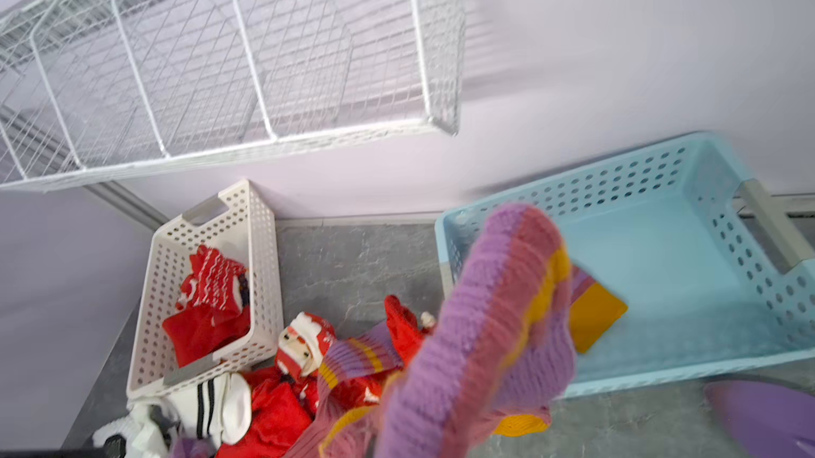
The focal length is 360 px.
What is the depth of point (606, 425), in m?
0.350
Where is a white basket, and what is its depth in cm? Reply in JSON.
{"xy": [227, 230], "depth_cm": 66.7}
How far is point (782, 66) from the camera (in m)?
0.283
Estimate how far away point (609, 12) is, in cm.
27.9
